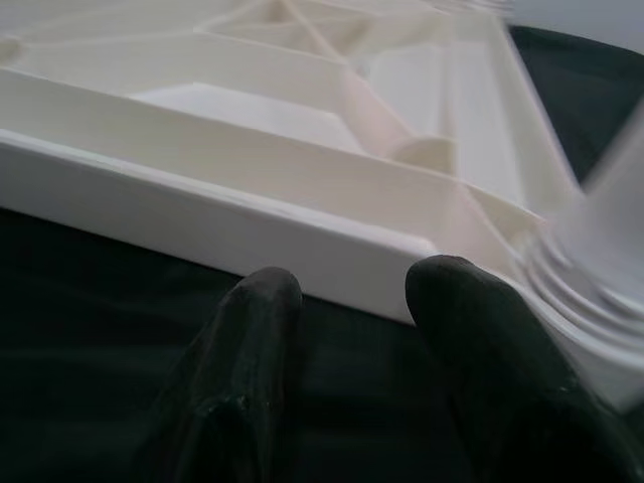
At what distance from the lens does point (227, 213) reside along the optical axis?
127 mm

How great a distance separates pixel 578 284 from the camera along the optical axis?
0.100 metres

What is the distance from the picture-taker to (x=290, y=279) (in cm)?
9.7

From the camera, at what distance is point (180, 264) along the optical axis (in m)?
0.143

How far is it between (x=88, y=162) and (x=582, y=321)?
149 millimetres

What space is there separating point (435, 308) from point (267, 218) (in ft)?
0.198

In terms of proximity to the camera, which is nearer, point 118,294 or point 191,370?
point 191,370

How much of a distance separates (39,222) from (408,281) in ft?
0.459

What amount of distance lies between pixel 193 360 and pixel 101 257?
0.323ft

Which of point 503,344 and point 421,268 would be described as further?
point 421,268

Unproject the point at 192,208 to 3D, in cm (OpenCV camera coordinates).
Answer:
(-4.1, -0.9, 13.0)

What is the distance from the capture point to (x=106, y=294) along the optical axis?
0.437ft

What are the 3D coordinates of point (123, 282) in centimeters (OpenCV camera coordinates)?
(-6.6, 1.5, 13.7)

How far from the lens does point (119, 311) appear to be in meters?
0.130

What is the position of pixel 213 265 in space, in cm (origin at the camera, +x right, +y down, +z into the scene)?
(-3.7, 1.0, 14.2)

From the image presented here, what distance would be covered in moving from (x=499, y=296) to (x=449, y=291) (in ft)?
0.034

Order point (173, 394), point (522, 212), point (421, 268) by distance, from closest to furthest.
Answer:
point (173, 394) → point (421, 268) → point (522, 212)

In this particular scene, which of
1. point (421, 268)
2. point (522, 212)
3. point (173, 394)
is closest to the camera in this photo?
point (173, 394)

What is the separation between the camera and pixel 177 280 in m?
0.138

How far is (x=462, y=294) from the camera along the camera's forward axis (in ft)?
0.250

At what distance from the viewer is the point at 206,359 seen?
0.204ft

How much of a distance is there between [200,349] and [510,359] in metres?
0.048
